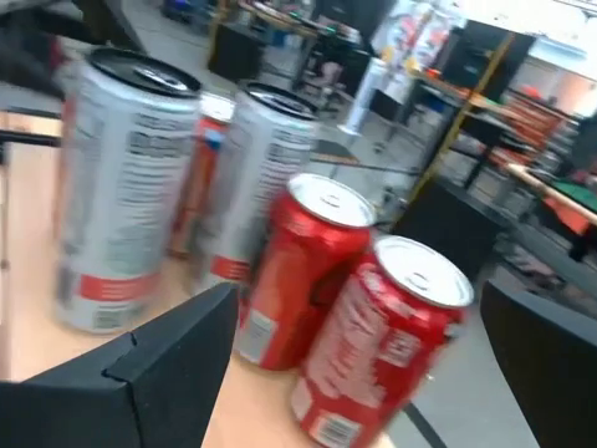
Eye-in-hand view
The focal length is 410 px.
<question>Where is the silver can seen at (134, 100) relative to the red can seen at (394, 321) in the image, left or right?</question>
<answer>left</answer>
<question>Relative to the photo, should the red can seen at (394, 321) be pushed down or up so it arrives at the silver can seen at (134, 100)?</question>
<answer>up</answer>
